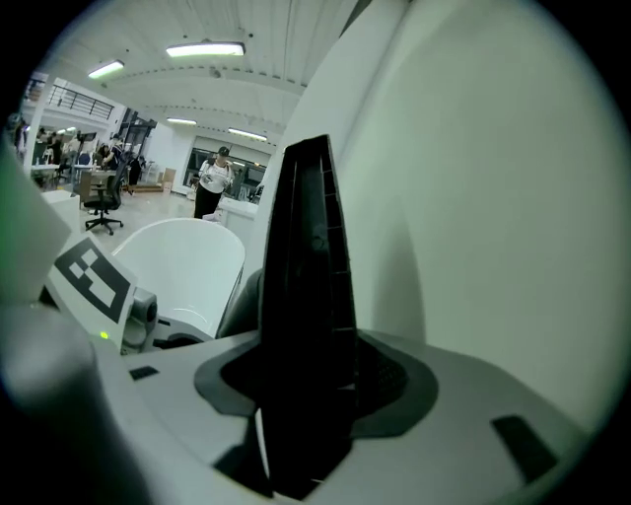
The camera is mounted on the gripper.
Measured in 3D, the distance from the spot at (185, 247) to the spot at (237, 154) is 5.844 meters.
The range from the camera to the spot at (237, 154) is 4.701 meters.
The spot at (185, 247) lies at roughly 0.769 meters from the camera.
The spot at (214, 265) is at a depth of 0.752 meters.
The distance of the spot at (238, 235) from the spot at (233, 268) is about 0.812 meters.
